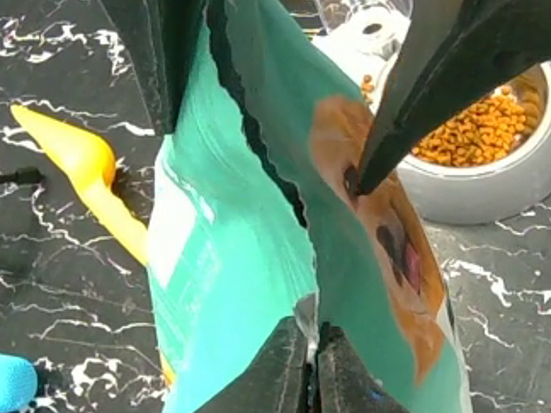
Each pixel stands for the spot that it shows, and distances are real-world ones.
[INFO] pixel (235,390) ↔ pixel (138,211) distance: 50.5 cm
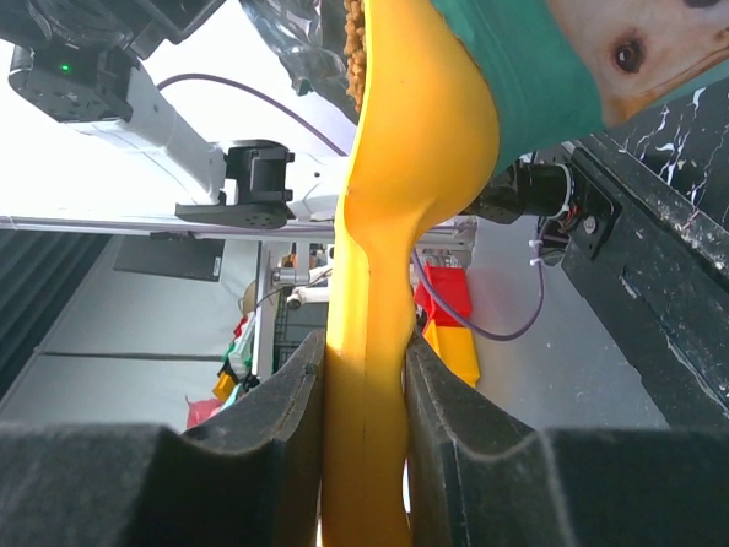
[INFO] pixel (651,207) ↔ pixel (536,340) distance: 25.7 cm
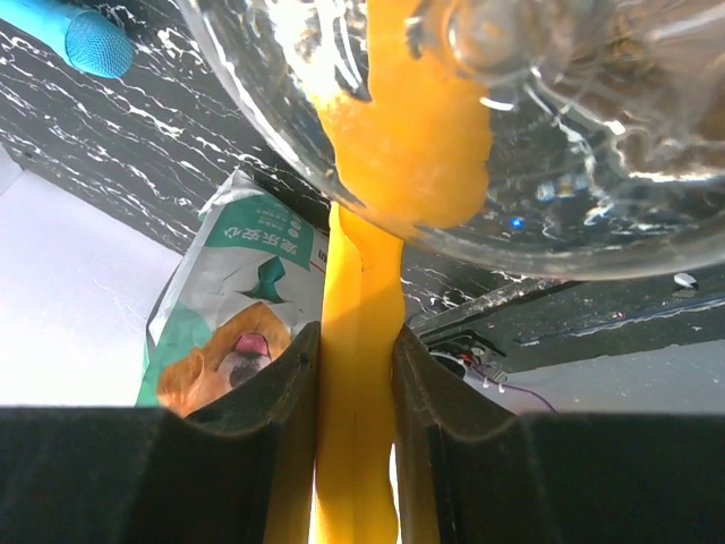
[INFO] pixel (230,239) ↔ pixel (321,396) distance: 32.9 cm
